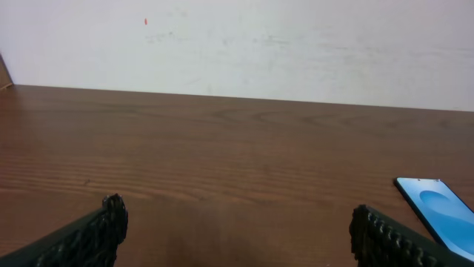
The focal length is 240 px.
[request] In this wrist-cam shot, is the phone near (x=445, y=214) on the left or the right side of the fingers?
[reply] right
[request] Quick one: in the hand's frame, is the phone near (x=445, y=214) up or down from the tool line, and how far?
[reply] 6 in down
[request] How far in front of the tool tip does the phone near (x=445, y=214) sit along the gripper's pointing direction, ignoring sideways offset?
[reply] approximately 6 in
